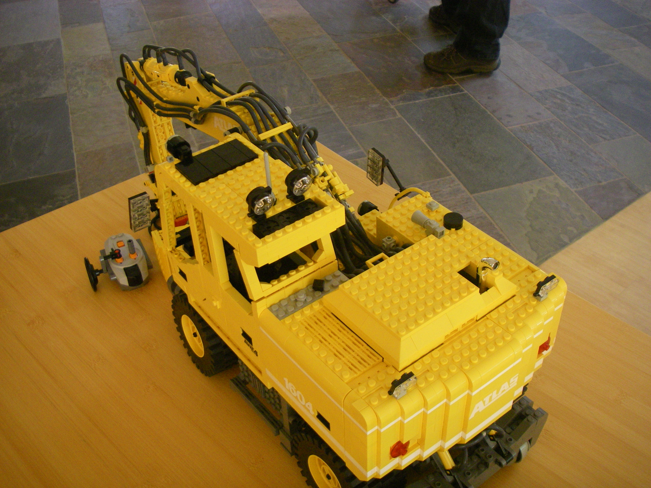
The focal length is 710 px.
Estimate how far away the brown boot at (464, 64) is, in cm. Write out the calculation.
Edges: (423, 58), (500, 59)
Actual size ≈ 30.9 cm
Size in pixels = √((500 - 423)² + (59 - 58)²) = 77 px
Distance = focal length · actual size / size in pixels = 710 · 30.9 / 77 = 284.9 cm
